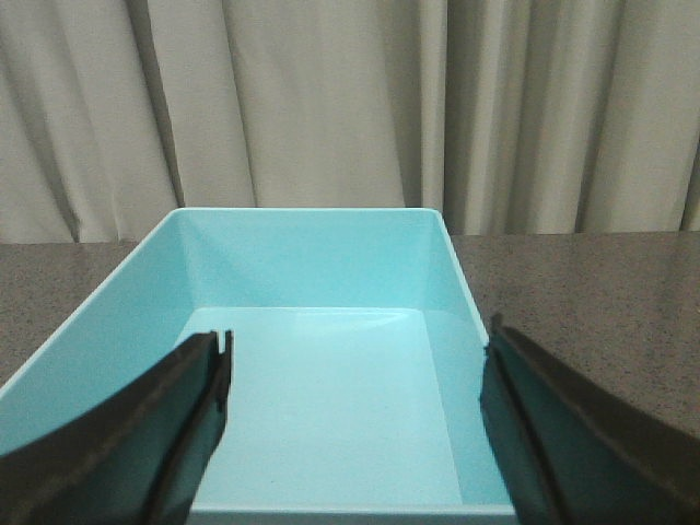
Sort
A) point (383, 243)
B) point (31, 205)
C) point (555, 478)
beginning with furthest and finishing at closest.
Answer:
point (31, 205)
point (383, 243)
point (555, 478)

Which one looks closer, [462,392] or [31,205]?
[462,392]

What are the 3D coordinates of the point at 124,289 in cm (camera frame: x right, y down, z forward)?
(-15.6, 3.5, 37.0)

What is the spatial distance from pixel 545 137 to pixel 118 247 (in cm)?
53.9

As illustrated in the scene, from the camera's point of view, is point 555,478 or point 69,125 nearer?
point 555,478

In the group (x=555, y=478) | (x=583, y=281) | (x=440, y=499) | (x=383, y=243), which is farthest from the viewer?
(x=583, y=281)

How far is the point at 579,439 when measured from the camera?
0.076m

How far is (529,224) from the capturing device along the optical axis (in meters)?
0.711

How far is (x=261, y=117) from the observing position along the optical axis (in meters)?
0.631

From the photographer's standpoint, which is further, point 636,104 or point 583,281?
point 636,104

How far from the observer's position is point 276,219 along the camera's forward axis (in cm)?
47.9

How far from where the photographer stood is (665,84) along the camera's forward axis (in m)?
0.623

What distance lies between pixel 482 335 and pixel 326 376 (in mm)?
169

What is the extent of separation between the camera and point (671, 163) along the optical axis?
65.7 centimetres

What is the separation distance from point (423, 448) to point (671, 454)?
30.9cm

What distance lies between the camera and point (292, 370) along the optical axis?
0.430 metres

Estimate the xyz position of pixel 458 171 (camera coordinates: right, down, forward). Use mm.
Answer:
(138, -86, 685)

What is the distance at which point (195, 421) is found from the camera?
9.6 centimetres

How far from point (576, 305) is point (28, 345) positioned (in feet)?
1.637

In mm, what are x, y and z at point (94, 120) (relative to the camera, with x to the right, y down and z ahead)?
(-285, -130, 600)

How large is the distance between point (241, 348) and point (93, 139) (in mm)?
340

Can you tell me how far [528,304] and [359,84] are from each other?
29.8cm

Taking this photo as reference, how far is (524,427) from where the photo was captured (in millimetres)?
93
